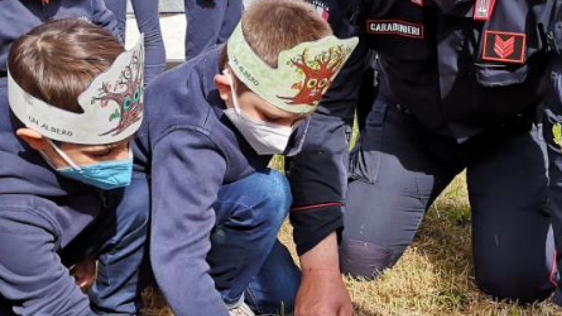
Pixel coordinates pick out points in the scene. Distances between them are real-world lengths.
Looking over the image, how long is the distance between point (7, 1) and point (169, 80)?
2.62 feet

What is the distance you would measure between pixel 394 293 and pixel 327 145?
630 mm

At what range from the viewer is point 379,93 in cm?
344

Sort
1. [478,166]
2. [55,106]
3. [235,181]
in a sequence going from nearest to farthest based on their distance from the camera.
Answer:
[55,106] < [235,181] < [478,166]

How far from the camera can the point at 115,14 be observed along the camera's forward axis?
487 centimetres

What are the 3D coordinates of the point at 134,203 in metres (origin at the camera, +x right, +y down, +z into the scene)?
(-0.43, 0.13, 2.66)

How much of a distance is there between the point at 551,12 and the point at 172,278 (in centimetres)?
130

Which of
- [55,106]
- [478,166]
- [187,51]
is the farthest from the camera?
[187,51]

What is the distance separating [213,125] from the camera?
242 centimetres

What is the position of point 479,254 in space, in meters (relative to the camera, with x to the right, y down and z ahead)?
(0.70, 0.34, 3.12)

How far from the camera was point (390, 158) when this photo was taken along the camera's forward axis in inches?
131

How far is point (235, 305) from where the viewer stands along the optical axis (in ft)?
9.38

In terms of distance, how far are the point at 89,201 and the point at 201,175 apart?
0.36 meters

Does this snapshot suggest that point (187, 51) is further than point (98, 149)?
Yes

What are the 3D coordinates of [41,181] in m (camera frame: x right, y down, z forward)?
(-0.62, 0.06, 2.37)

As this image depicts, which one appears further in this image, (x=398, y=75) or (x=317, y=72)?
(x=398, y=75)

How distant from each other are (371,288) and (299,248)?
20.0 inches

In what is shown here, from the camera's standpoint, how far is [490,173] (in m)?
3.23

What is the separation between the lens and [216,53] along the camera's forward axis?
2.61m

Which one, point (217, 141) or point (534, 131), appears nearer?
point (217, 141)

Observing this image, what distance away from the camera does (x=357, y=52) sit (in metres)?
2.94

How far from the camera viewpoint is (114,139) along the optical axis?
2284mm

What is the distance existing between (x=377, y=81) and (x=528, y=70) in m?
0.78
